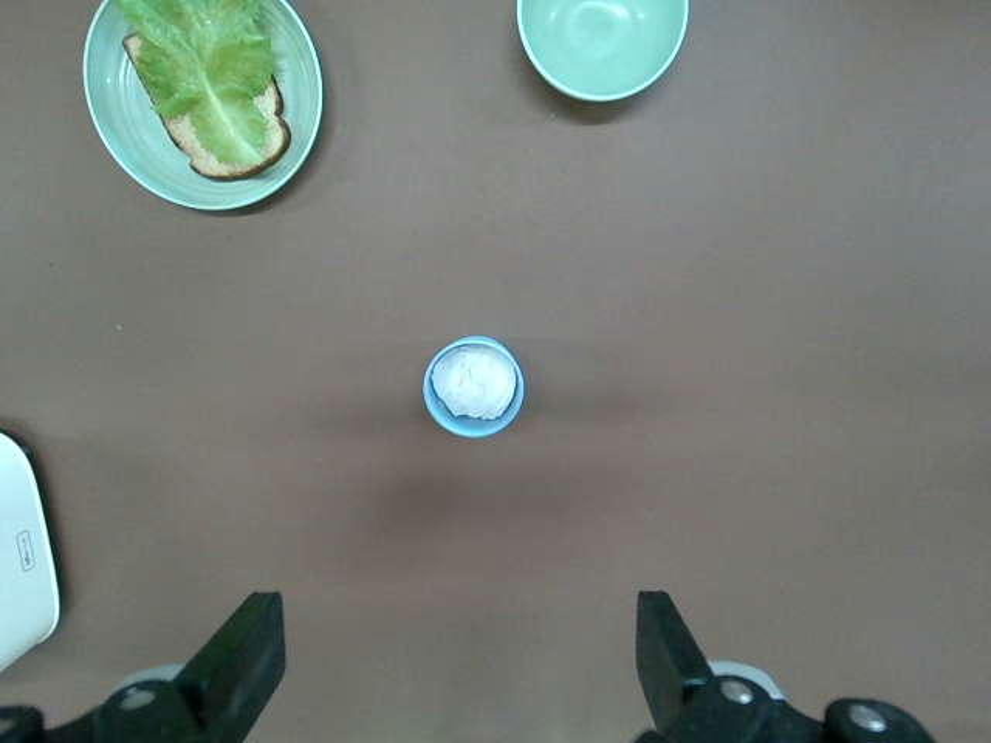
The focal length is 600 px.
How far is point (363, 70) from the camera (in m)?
0.523
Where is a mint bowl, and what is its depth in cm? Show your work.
Pixel: (603, 45)
Edge pixels: (525, 51), (678, 51)
Apparent size = 678 - 525 = 153 px
Actual size ≈ 12.3 cm
Distance = focal length * actual size / apparent size = 600 * 12.3 / 153 = 48.2 cm
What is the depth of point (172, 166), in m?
0.526
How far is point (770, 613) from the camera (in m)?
0.628
